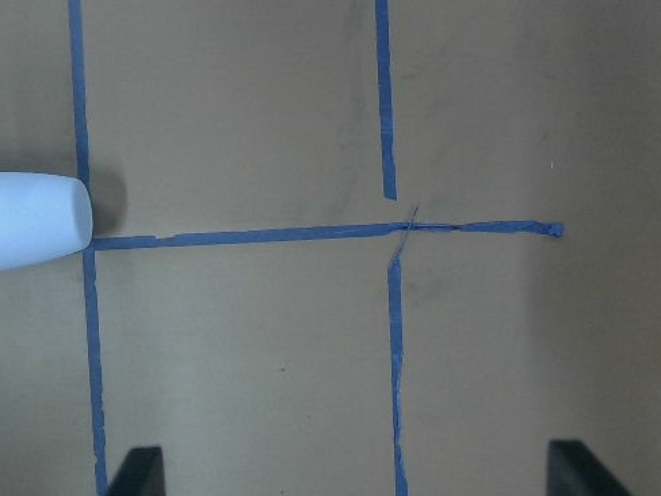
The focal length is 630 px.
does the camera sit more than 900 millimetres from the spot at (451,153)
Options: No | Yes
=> No
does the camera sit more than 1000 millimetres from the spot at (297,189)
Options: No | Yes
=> No
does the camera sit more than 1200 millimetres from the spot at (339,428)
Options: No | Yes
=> No
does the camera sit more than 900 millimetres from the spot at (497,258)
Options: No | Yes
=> No
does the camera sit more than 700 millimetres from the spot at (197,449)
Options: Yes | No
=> No
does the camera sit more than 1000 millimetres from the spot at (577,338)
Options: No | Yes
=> No
